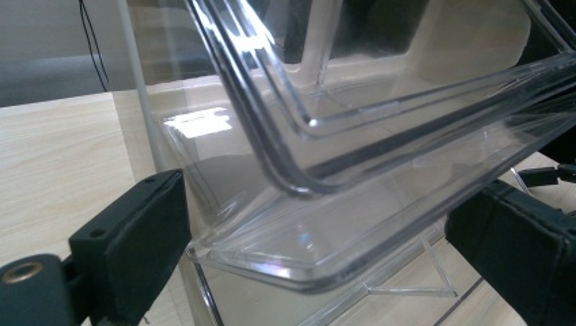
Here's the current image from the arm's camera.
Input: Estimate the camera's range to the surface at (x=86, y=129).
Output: ~332 millimeters
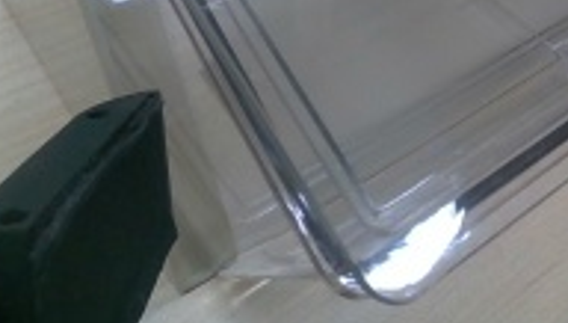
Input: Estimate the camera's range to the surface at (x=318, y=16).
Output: ~210 millimeters
